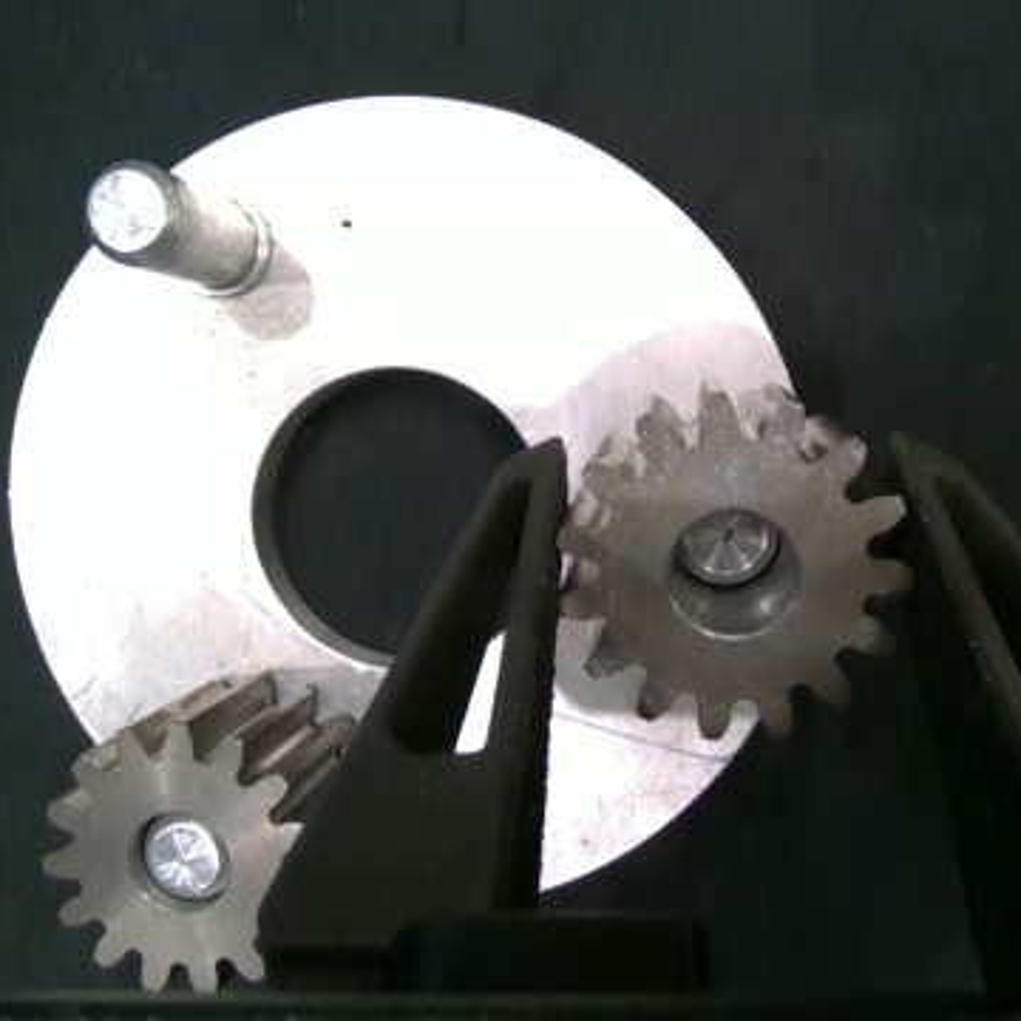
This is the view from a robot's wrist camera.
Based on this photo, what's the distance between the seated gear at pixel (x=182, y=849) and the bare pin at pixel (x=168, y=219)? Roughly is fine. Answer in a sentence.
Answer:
That's roughly 9 cm.
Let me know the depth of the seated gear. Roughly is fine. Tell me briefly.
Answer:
14 cm from the camera.
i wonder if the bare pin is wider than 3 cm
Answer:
no
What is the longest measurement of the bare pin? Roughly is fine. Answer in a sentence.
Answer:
It's about 3 cm long.
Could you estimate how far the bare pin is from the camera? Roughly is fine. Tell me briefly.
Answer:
13 cm.
